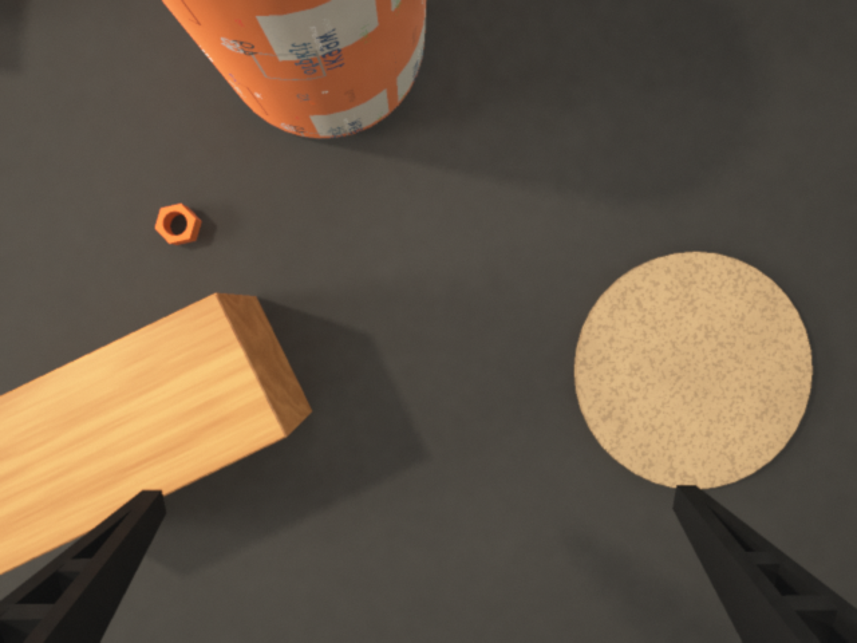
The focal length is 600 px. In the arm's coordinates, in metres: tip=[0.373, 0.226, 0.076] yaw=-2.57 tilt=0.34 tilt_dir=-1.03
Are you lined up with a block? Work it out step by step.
Block: pixel (139, 421)
Spot straight below the gripper: (417, 411)
Offset right in the image ≈ -0.083 m
Offset up in the image ≈ 0.006 m
Image right, in the arm's axes = (cos(yaw), sin(yaw)) = (cos(-2.57), sin(-2.57)) = (-0.841, -0.541)
Image up, in the arm's axes = (-sin(yaw), cos(yaw)) = (0.541, -0.841)
Move = offset right * image right + offset up * image up = -0.083 * (-0.841, -0.541) + 0.006 * (0.541, -0.841) = (0.073, 0.040) m
Target = tip + move = (0.373, 0.226) + (0.073, 0.040) = (0.446, 0.266) m
Distance to move = sqrt(0.073^2 + 0.040^2) = 0.083 m
Lined up (within 0.02 m)? 0.083 >= 0.02, so no
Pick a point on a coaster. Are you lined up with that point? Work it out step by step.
Coaster: pixel (692, 370)
Spot straight below the gripper: (417, 411)
Offset right in the image ≈ 0.103 m
Offset up in the image ≈ 0.016 m
Image right, in the arm's axes = (cos(yaw), sin(yaw)) = (cos(-2.57), sin(-2.57)) = (-0.841, -0.541)
Image up, in the arm's axes = (-sin(yaw), cos(yaw)) = (0.541, -0.841)
Move = offset right * image right + offset up * image up = 0.103 * (-0.841, -0.541) + 0.016 * (0.541, -0.841) = (-0.078, -0.069) m
Target = tip + move = (0.373, 0.226) + (-0.078, -0.069) = (0.295, 0.157) m
Distance to move = sqrt((-0.078)^2 + (-0.069)^2) = 0.104 m
Lined up (within 0.02 m)? 0.104 >= 0.02, so no
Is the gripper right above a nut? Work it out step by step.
Nut: pixel (169, 216)
Spot straight below the gripper: (417, 411)
Offset right in the image ≈ -0.091 m
Offset up in the image ≈ 0.073 m
Image right, in the arm's axes = (cos(yaw), sin(yaw)) = (cos(-2.57), sin(-2.57)) = (-0.841, -0.541)
Image up, in the arm's axes = (-sin(yaw), cos(yaw)) = (0.541, -0.841)
Move = offset right * image right + offset up * image up = -0.091 * (-0.841, -0.541) + 0.073 * (0.541, -0.841) = (0.116, -0.012) m
Target = tip + move = (0.373, 0.226) + (0.116, -0.012) = (0.489, 0.214) m
Distance to move = sqrt(0.116^2 + (-0.012)^2) = 0.117 m
Lined up (within 0.02 m)? 0.117 >= 0.02, so no
